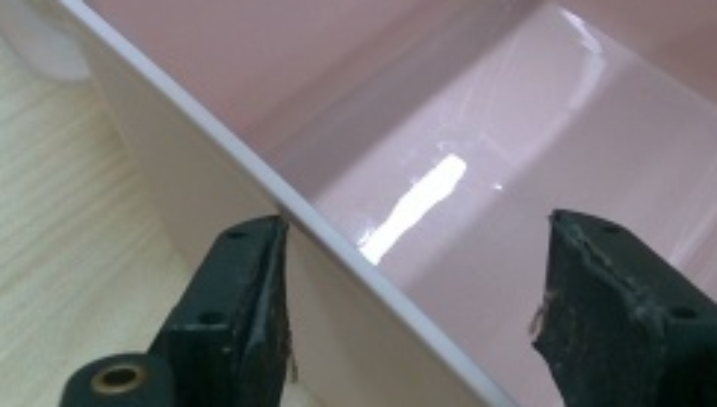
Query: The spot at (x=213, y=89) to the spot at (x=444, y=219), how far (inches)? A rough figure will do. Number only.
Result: 4
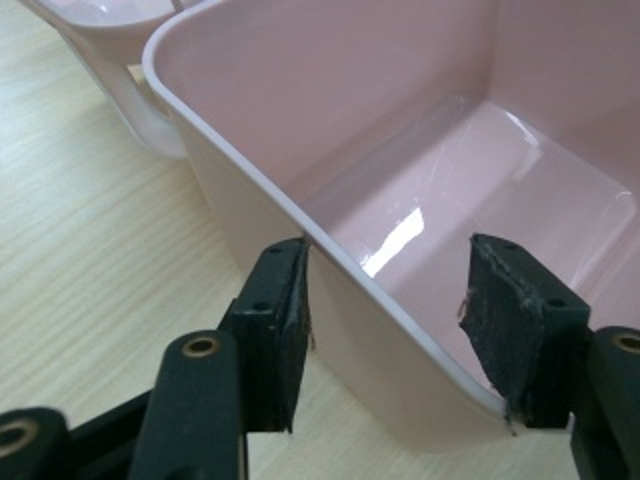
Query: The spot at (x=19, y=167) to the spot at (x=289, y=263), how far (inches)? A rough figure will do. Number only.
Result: 10
